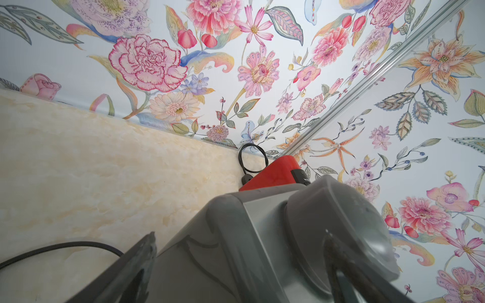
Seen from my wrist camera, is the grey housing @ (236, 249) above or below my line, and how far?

down: 0.8 centimeters

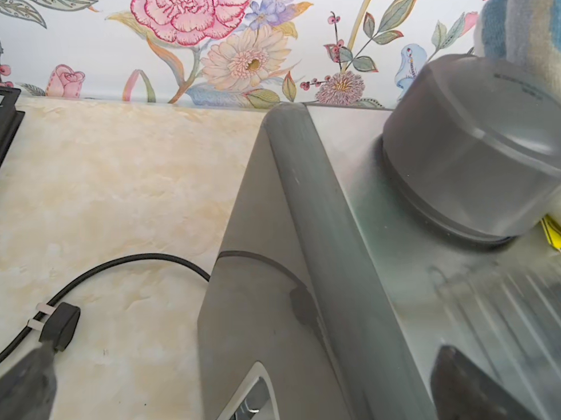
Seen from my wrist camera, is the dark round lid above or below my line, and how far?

up: 2.5 centimeters

